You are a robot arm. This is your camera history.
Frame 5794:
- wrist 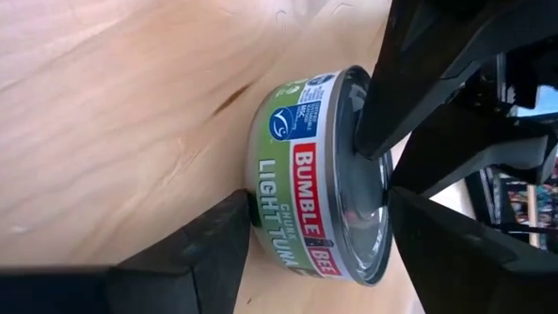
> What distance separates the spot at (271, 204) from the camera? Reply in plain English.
The spot at (271, 204) has a depth from the camera of 102 mm.
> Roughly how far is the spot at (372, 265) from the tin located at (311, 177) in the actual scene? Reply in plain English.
The tin located at (311, 177) lies at a distance from the spot at (372, 265) of about 49 mm.
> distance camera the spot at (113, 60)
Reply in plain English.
The spot at (113, 60) lies at roughly 79 mm from the camera.
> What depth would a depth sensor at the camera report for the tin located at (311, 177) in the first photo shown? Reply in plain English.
Seen from the camera, the tin located at (311, 177) in the first photo shown lies at a depth of 94 mm.
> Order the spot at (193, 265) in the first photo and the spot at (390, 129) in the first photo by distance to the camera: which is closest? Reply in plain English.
Of the spot at (390, 129) in the first photo and the spot at (193, 265) in the first photo, the one nearer the lens is the spot at (193, 265) in the first photo.
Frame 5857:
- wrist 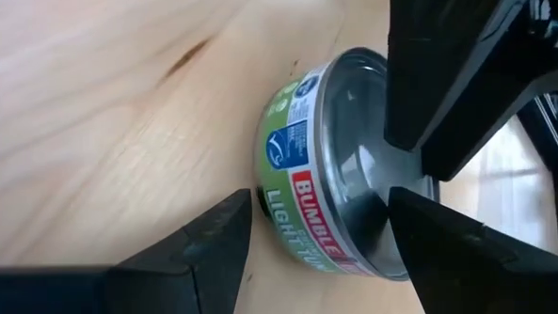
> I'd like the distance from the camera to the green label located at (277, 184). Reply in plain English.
In camera coordinates, the green label located at (277, 184) has a depth of 99 mm.
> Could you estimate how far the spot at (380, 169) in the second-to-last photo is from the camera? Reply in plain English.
The estimated depth of the spot at (380, 169) in the second-to-last photo from the camera is 131 mm.
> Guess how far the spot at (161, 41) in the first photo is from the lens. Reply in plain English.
From where the picture was taken, the spot at (161, 41) in the first photo is about 89 mm away.
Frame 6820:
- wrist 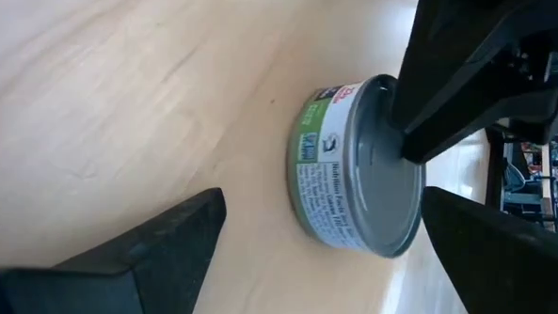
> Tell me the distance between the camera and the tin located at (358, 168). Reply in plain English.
The camera sees the tin located at (358, 168) at a depth of 116 mm.
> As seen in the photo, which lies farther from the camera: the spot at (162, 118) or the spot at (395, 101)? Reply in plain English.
In this photo, of the spot at (162, 118) and the spot at (395, 101), the more distant one is the spot at (395, 101).
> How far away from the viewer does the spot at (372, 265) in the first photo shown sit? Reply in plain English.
The distance between the lens and the spot at (372, 265) in the first photo shown is 116 mm.
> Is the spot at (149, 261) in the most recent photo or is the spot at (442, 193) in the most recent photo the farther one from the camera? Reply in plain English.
Comparing the spot at (149, 261) in the most recent photo with the spot at (442, 193) in the most recent photo, the object at greater depth is the spot at (442, 193) in the most recent photo.
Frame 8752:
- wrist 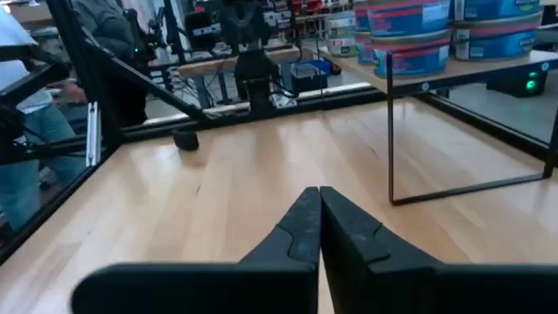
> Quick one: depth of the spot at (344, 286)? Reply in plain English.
The spot at (344, 286) sits 72 mm from the camera.
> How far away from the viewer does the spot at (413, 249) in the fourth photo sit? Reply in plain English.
The camera sees the spot at (413, 249) in the fourth photo at a depth of 63 mm.
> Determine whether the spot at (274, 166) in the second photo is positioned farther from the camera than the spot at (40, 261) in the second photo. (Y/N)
Y
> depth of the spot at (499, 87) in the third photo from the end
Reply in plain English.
The estimated depth of the spot at (499, 87) in the third photo from the end from the camera is 129 mm.
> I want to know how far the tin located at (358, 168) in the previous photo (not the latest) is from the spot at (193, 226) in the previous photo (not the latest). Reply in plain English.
Taking depth into account, the tin located at (358, 168) in the previous photo (not the latest) and the spot at (193, 226) in the previous photo (not the latest) are 64 mm apart.
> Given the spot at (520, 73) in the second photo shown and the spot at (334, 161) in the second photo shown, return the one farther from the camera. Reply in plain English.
Comparing the spot at (520, 73) in the second photo shown with the spot at (334, 161) in the second photo shown, the object at greater depth is the spot at (520, 73) in the second photo shown.
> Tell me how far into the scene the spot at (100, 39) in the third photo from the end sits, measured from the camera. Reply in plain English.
As far as I can tell, the spot at (100, 39) in the third photo from the end is 88 mm from the camera.
